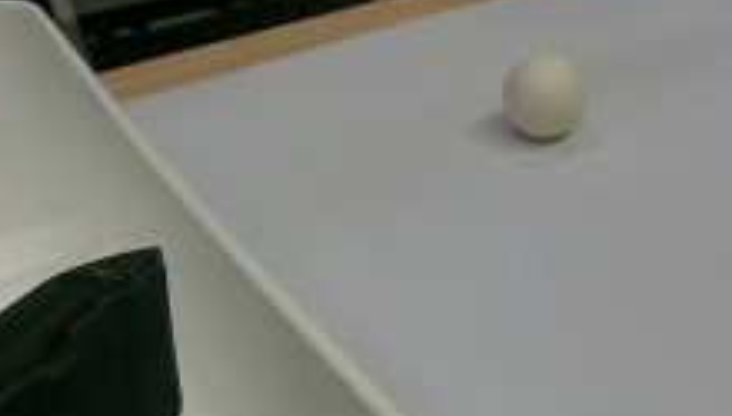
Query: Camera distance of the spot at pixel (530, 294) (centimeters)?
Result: That's 26.5 cm.
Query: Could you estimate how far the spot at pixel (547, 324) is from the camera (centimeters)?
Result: About 25.1 cm.
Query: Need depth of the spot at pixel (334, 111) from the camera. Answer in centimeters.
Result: About 39.9 cm from the camera.
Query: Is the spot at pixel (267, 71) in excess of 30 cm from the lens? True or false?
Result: True.
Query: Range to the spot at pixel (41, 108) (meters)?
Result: Looks like 0.288 m.
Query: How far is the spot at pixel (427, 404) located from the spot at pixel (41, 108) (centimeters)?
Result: 18.1 cm
